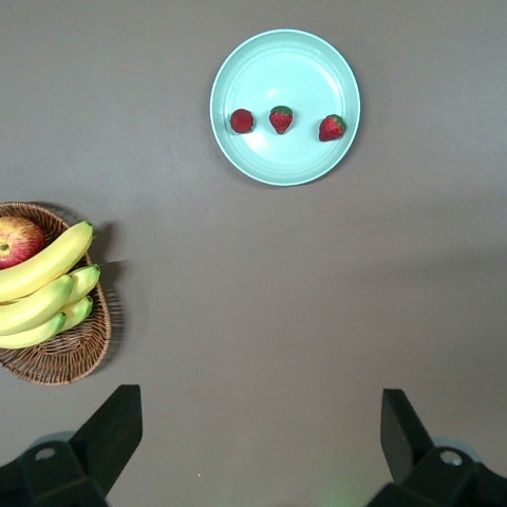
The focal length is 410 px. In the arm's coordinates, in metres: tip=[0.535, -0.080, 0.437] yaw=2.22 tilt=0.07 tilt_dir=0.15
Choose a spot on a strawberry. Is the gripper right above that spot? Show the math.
Strawberry: pixel (280, 115)
Spot straight below the gripper: (290, 256)
Error right in the picture ≈ -0.008 m
Error up in the picture ≈ 0.192 m
Picture right, in the arm's axes = (cos(yaw), sin(yaw)) = (cos(2.22), sin(2.22)) = (-0.605, 0.797)
Picture up, in the arm's axes = (-sin(yaw), cos(yaw)) = (-0.797, -0.605)
Move = error right × picture right + error up × picture up = -0.008 × (-0.605, 0.797) + 0.192 × (-0.797, -0.605) = (-0.148, -0.123) m
Goal = tip + move = (0.535, -0.080) + (-0.148, -0.123) = (0.387, -0.203) m
Length of the move = √((-0.148)² + (-0.123)²) = 0.192 m
Lined up (within 0.02 m)? 0.192 ≥ 0.02, so no
